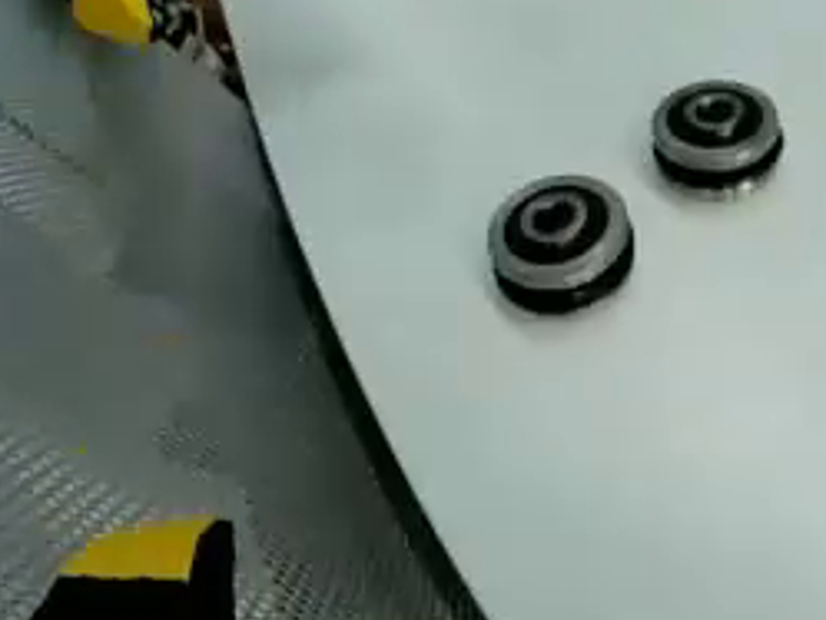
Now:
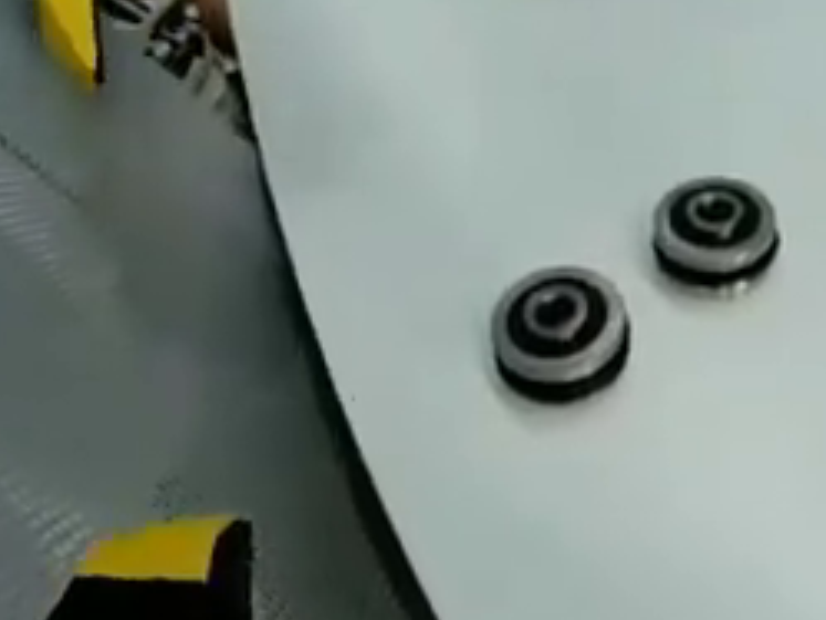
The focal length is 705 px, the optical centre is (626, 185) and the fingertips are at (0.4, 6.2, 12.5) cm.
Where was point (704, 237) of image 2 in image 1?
[705, 137]
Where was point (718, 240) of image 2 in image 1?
[719, 139]
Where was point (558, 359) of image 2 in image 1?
[558, 265]
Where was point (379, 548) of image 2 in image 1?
[392, 499]
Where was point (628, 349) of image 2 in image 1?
[632, 254]
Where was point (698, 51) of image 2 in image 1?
out of view
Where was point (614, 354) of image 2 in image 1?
[617, 259]
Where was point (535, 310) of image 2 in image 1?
[533, 217]
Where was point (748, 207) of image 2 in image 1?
[749, 106]
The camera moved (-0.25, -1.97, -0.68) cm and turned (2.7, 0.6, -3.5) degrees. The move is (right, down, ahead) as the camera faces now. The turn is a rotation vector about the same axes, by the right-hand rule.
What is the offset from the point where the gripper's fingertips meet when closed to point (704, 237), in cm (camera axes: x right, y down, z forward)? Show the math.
Same point in image 1: (705, 137)
Lens distortion: small
Without the rotation = (705, 137) rotated by (-2.7, -0.6, 3.5) degrees = (699, 175)
Parallax in y = 175 - 237 = -62 px
Pixels from centre = 175 - 185 = -10 px
Depth = (focal length * move down - pixels from centre * move ahead) / parallax = (705 * (-1.97) - (-10) * (-0.68)) / (-62) = (-1388.85 - 6.8) / (-62) = -1395.65 / (-62) = 22.5 cm
Right of the camera = (x - centre x) * depth / focal length = (704 - 626) * 22.5 / 705 = 2.5 cm
Down from the camera = (y - centre y) * depth / focal length = (237 - 185) * 22.5 / 705 = 1.7 cm
Offset = (right, down, depth) - fingertips = (2.5, 1.7, 22.5) - (0.4, 6.2, 12.5) = (2.1, -4.5, 10.0) cm
Between the fingers? no
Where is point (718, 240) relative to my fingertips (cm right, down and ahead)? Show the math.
Same point in image 1: (719, 139)
Lens distortion: small
Without the rotation = (719, 139) rotated by (-2.7, -0.6, 3.5) degrees = (713, 178)
Parallax in y = 178 - 240 = -62 px
Pixels from centre = 178 - 185 = -7 px
Depth = (focal length * move down - pixels from centre * move ahead) / parallax = (705 * (-1.97) - (-7) * (-0.68)) / (-62) = (-1388.85 - 4.76) / (-62) = -1393.61 / (-62) = 22.5 cm
Right of the camera = (x - centre x) * depth / focal length = (718 - 626) * 22.5 / 705 = 2.9 cm
Down from the camera = (y - centre y) * depth / focal length = (240 - 185) * 22.5 / 705 = 1.8 cm
Offset = (right, down, depth) - fingertips = (2.9, 1.8, 22.5) - (0.4, 6.2, 12.5) = (2.5, -4.4, 10.0) cm
Between the fingers? no
